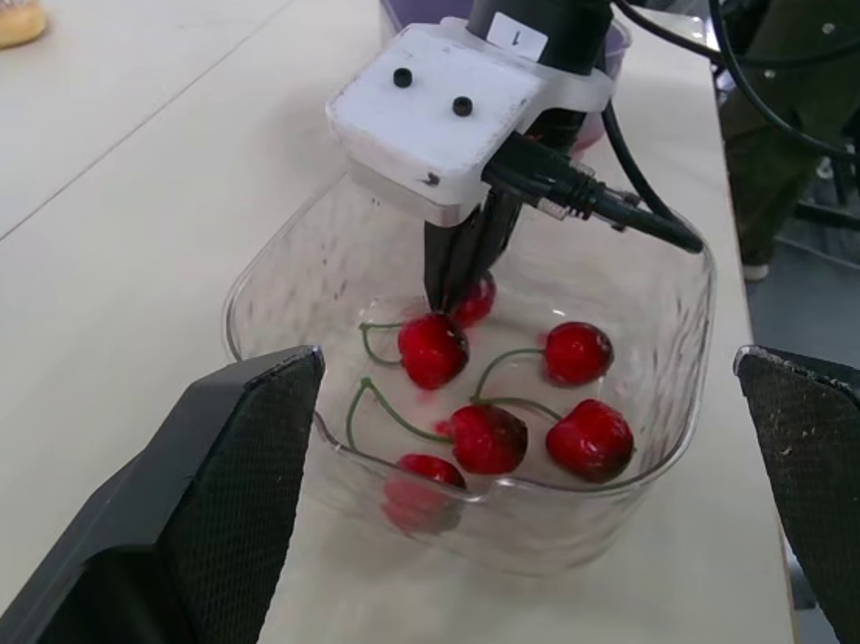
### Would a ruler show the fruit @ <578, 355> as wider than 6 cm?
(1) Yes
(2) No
(2) No

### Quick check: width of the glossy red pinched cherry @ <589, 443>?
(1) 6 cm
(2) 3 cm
(2) 3 cm

